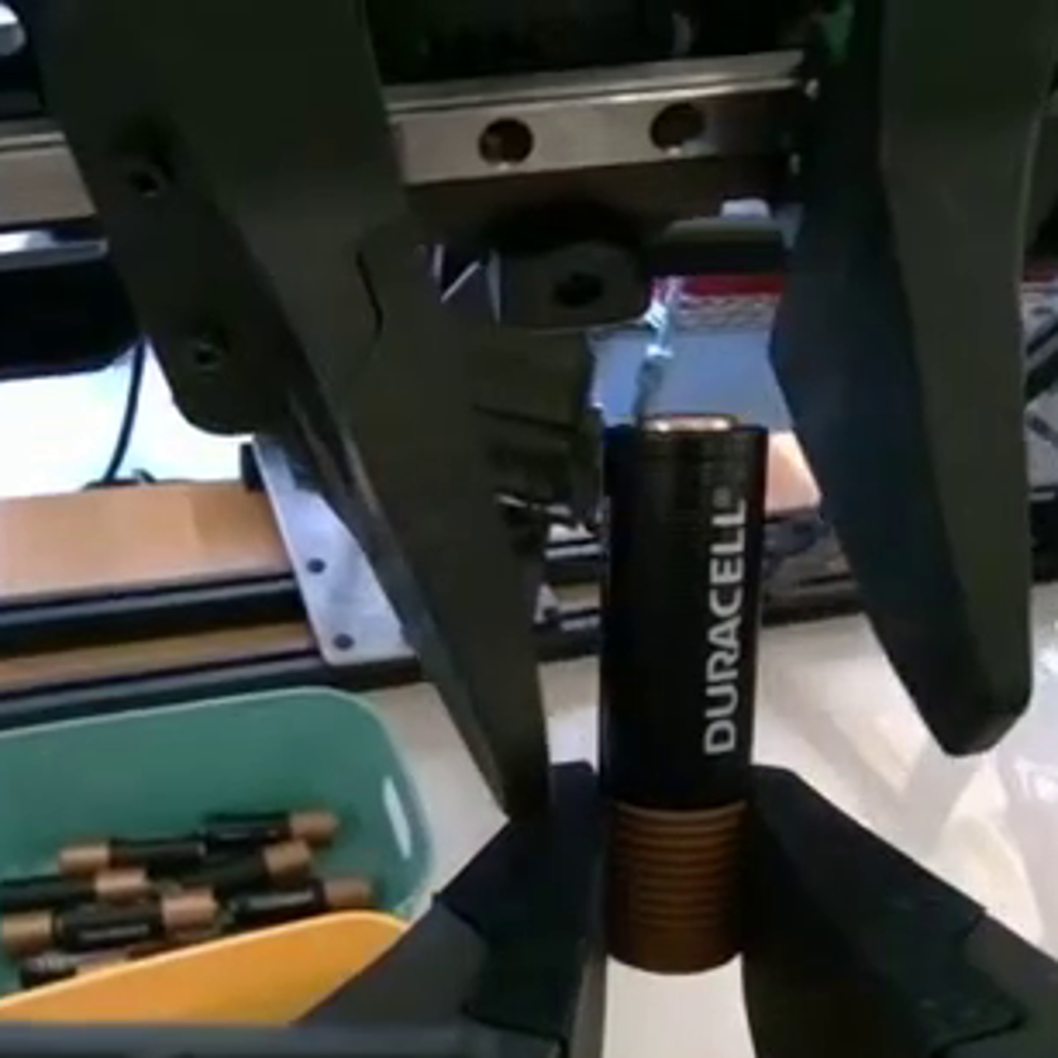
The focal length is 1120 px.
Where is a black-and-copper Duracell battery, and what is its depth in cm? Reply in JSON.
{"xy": [684, 463], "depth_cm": 8.9}
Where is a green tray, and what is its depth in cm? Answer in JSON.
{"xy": [49, 787], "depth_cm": 38.8}
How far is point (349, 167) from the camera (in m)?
0.101
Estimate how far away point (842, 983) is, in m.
0.071
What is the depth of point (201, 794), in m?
0.414
